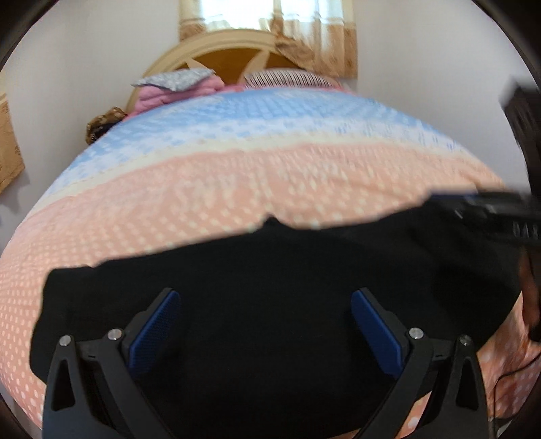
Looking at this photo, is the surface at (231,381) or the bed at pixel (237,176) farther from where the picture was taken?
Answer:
The bed at pixel (237,176) lies farther out.
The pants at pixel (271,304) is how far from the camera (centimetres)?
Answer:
12.6 cm or so.
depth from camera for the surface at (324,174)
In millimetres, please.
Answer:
Depth: 262 mm.
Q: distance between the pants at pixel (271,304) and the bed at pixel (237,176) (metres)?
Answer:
I'd say 0.202 m.
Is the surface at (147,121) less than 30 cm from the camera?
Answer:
no
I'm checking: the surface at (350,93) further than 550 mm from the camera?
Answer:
yes
